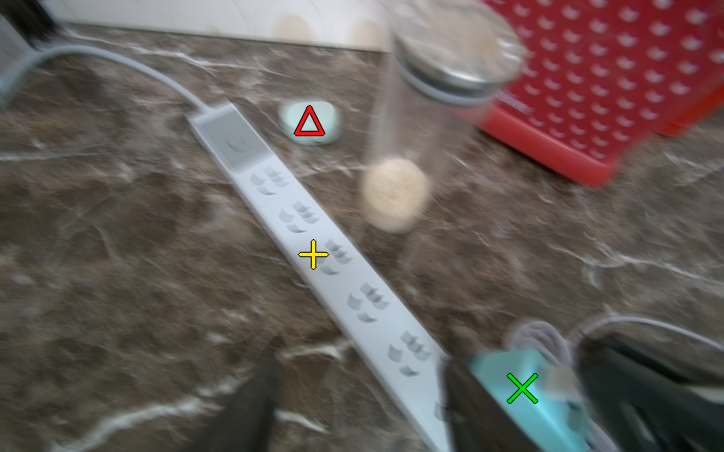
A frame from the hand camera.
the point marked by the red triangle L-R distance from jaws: 5.1 cm left.
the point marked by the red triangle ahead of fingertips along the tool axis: 21.6 cm.
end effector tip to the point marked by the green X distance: 7.9 cm.
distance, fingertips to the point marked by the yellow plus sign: 10.9 cm.
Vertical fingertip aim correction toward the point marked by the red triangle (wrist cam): Up.
